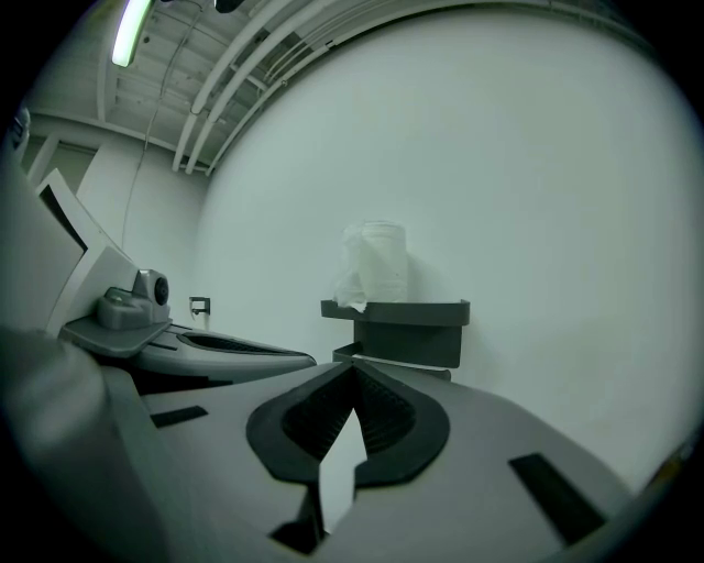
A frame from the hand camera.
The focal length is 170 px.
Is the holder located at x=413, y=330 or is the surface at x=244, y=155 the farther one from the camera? the surface at x=244, y=155
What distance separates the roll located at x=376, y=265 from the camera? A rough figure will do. approx. 18 centimeters
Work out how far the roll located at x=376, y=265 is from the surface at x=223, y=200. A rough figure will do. approx. 119 centimeters
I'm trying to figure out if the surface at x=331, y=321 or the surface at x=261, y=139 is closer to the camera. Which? the surface at x=331, y=321
